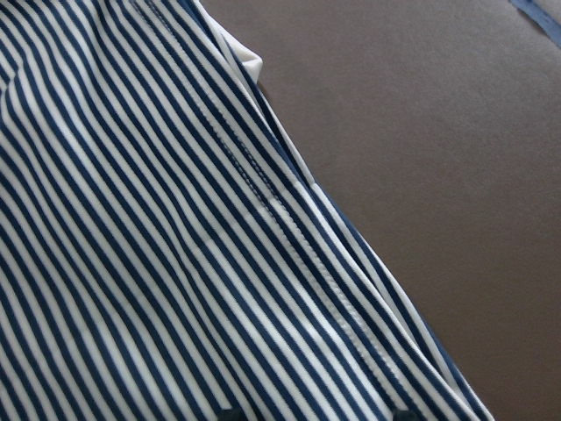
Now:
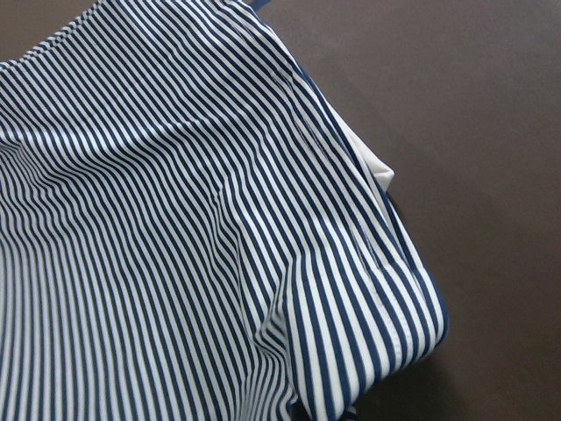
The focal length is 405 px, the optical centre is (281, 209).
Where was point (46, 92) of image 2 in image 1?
out of view
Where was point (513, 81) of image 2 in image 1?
[475, 124]
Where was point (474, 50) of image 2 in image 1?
[421, 77]
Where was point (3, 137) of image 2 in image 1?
out of view
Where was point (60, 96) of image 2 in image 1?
out of view
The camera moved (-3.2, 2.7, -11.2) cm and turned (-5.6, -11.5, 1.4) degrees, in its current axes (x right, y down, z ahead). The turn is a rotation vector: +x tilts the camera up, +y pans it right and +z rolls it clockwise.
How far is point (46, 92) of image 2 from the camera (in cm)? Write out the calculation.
Same point in image 1: out of view, so can't triangulate
Depth by eye ≈ 34.6 cm
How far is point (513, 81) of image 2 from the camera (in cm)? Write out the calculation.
Same point in image 1: (475, 124)
Lens distortion: small
With the camera's turn undone = (475, 124) rotated by (5.6, 11.5, -1.4) degrees = (592, 61)
Parallax in x = 592 − 513 = 79 px
Pixels from centre = 592 − 281 = 311 px
Depth = (focal length × move right − pixels from centre × move ahead) / parallax = (405 × (-3.2) − 311 × (-11.2)) / 79 = (-1296 − (-3483.2)) / 79 = 2187.2 / 79 = 27.7 cm
